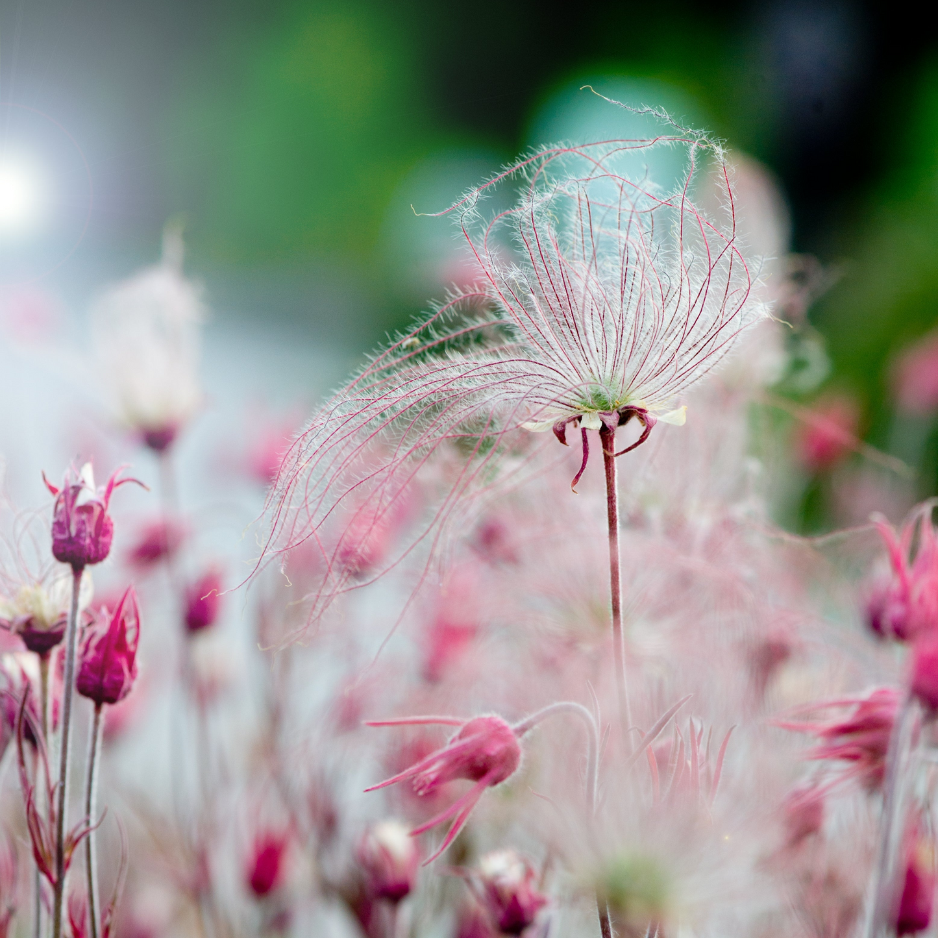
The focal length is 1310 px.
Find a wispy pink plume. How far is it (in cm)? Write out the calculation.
Position in the image: (524, 346)
Edge pixels: (261, 560), (727, 174)
Apparent span = √((727 - 261)² + (560 - 174)²) = 605 px
Real span ≈ 8.5 cm
Distance = focal length · real span / apparent span = 1310 · 8.5 / 605 = 18.4 cm
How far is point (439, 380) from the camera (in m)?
0.180
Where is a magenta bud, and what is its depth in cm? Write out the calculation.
Position in the image: (111, 654)
Edge pixels: (96, 703), (132, 587)
Apparent span = √((132 - 96)² + (703 - 587)²) = 121 px
Real span ≈ 1.7 cm
Distance = focal length · real span / apparent span = 1310 · 1.7 / 121 = 18.4 cm
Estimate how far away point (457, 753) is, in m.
0.169
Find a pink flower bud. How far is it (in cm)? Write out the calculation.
Position in the image: (459, 760)
Edge pixels: (412, 831), (507, 724)
Apparent span = √((507 - 412)² + (831 - 724)²) = 143 px
Real span ≈ 1.9 cm
Distance = focal length · real span / apparent span = 1310 · 1.9 / 143 = 17.4 cm
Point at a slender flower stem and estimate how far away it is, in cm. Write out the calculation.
Position in the image: (617, 577)
Edge pixels: (608, 428), (625, 731)
Apparent span = √((625 - 608)² + (731 - 428)²) = 303 px
Real span ≈ 3.7 cm
Distance = focal length · real span / apparent span = 1310 · 3.7 / 303 = 16.0 cm
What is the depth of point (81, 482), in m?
0.179
